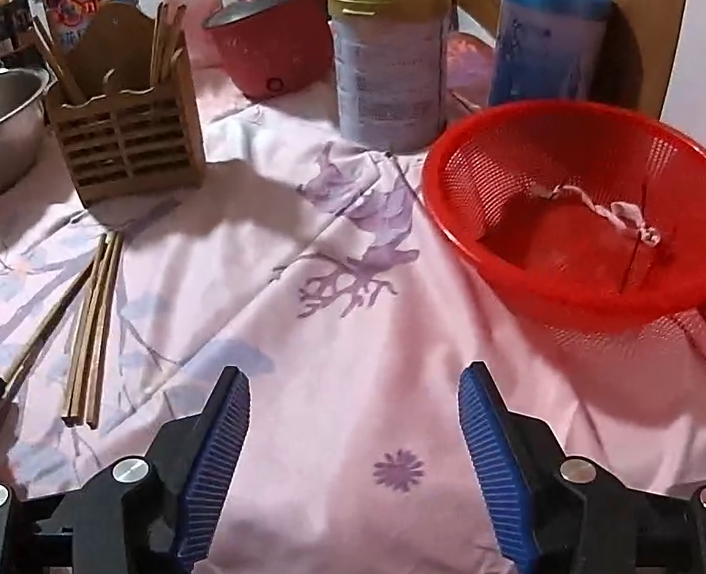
Estimate the camera's range to the spot at pixel x=554, y=505. In inches, please. A rough figure will do. Just the number.
3
Estimate the camera's range to the spot at pixel x=472, y=318. In inches, please. A rough figure will do. Just the number.
13
Estimate the camera's range to the spot at pixel x=677, y=133. In inches, please. A rough figure will do. Just the number.
14
Estimate the camera's range to the spot at pixel x=278, y=517. In inches, please. A rough figure will do. Just the number.
10
Estimate the camera's range to the spot at pixel x=600, y=341. In inches, please. A rough figure will do. Just the number.
12
Estimate the camera's range to the spot at pixel x=237, y=129. In inches, please. A rough figure will do. Just the number.
22
what is distance of the spot at pixel x=12, y=271 to the camera
In inches, please. A rough figure will do. Just the number.
16
Please estimate how far the spot at pixel x=600, y=341 lies from the spot at pixel x=237, y=129. In inches, please. A rough figure will do. Just the number.
18
